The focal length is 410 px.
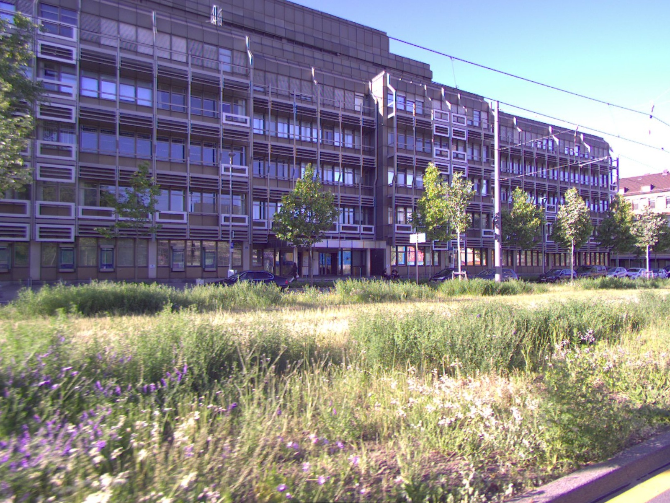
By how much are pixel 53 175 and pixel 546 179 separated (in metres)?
57.2

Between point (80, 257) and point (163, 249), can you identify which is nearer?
point (80, 257)

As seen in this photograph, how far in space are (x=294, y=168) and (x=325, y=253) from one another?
352 inches

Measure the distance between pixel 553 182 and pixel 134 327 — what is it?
205 ft

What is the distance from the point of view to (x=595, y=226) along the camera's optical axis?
178 feet

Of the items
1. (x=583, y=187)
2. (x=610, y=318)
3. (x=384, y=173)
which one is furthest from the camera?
(x=583, y=187)

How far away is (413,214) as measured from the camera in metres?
36.7

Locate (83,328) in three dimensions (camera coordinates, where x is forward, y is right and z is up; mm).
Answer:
(7508, -4567, -1343)

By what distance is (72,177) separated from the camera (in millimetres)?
29224

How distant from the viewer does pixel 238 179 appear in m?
35.8

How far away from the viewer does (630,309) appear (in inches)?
354

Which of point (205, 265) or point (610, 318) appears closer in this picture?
point (610, 318)

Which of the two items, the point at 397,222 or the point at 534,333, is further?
the point at 397,222

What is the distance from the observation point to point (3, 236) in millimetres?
27330

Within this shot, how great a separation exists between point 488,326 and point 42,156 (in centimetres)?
3246

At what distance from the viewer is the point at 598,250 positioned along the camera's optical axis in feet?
223

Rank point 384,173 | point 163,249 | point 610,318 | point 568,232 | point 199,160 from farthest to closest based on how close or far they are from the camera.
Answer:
1. point 384,173
2. point 163,249
3. point 199,160
4. point 568,232
5. point 610,318

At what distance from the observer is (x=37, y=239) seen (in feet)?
95.2

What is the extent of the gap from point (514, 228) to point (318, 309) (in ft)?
123

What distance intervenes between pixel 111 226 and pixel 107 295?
18033 mm

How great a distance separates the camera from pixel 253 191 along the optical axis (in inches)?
1540

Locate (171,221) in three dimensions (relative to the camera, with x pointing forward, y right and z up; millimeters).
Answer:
(32196, -12691, 2222)

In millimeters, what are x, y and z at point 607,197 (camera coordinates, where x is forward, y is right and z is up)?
(64599, 42800, 8198)
